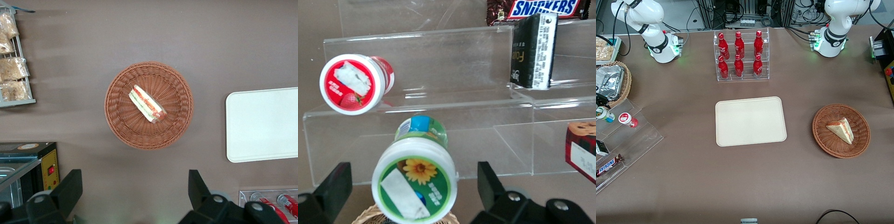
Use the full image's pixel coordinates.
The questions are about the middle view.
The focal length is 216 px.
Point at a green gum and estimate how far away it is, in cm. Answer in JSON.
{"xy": [415, 182], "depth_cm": 13.1}
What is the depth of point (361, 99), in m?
0.187
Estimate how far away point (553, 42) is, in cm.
20.8
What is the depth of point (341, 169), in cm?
12.6
